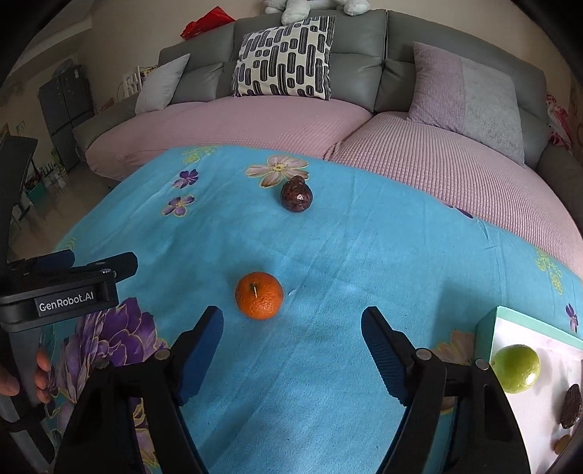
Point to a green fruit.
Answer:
[516, 368]

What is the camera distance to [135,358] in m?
0.133

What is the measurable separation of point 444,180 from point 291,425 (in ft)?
1.245

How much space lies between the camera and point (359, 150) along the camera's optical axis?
0.367 m

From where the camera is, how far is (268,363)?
0.459ft

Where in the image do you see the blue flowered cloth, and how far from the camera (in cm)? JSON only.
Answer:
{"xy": [328, 263], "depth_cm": 19.3}

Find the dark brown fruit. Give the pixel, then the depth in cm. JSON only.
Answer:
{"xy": [296, 194], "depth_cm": 22.1}

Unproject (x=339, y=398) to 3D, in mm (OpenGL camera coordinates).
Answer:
(32, -96, -120)

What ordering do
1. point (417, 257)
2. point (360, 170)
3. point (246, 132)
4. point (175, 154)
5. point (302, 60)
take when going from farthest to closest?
point (302, 60) → point (246, 132) → point (175, 154) → point (360, 170) → point (417, 257)

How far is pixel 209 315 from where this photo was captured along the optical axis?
0.099 meters

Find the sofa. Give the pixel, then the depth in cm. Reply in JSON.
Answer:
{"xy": [255, 120], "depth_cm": 46.9}

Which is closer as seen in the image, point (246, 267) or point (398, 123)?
point (246, 267)

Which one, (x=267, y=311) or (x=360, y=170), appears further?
(x=360, y=170)

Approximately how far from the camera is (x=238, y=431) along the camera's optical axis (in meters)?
0.106

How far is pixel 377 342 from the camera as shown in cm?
9.0

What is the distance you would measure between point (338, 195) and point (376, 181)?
0.063 m

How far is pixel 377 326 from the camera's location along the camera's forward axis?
0.091m

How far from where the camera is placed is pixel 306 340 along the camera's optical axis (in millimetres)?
151

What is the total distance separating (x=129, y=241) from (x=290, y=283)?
0.203 m

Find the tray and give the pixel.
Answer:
(525, 321)

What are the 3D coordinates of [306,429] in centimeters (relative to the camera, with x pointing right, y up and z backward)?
(1.0, -11.3, -10.7)

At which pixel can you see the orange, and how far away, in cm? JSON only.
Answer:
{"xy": [259, 295], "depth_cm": 15.2}

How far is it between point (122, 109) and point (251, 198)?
173.0cm
